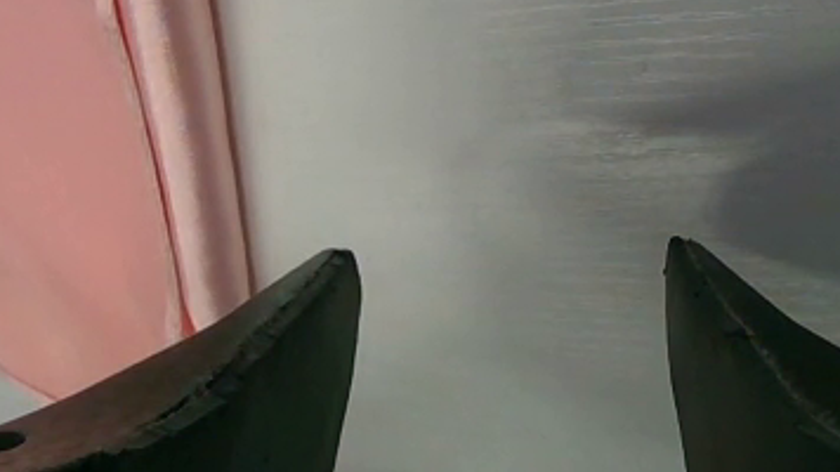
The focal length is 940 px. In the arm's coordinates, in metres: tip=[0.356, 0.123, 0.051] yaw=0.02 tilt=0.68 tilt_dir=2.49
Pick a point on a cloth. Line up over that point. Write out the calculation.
Cloth: at (5, 123)
Spot straight below the gripper: (586, 198)
Offset right in the picture ≈ -0.182 m
Offset up in the picture ≈ -0.026 m (as if seen from straight overhead; perspective puts the point's pixel above the landing spot)
Picture right, in the arm's axes = (cos(yaw), sin(yaw)) = (cos(0.02), sin(0.02)) = (1.000, 0.020)
Picture up, in the arm's axes = (-sin(yaw), cos(yaw)) = (-0.020, 1.000)
Move = offset right * picture right + offset up * picture up = -0.182 * (1.000, 0.020) + (-0.026) * (-0.020, 1.000) = (-0.181, -0.030) m
Target = tip + move = (0.356, 0.123) + (-0.181, -0.030) = (0.175, 0.093) m
Distance to move = sqrt((-0.181)^2 + (-0.030)^2) = 0.183 m
Lined up before the move (within 0.02 m)? 0.183 >= 0.02, so no
